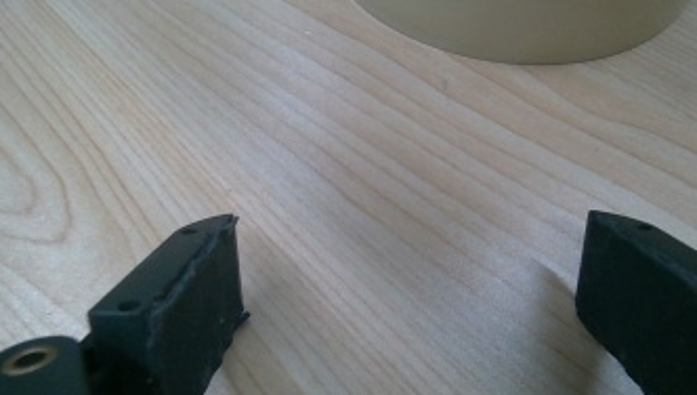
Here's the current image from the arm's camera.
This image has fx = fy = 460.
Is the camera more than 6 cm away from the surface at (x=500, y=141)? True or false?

True.

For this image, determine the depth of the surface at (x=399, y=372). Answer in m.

Approximately 0.095 m.

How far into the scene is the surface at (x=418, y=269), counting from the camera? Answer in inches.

Approximately 4.2 in.

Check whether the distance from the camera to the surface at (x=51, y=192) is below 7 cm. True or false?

False.

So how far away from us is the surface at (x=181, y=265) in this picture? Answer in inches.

Approximately 2.6 in.

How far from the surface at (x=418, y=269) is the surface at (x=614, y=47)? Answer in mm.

Approximately 95 mm.

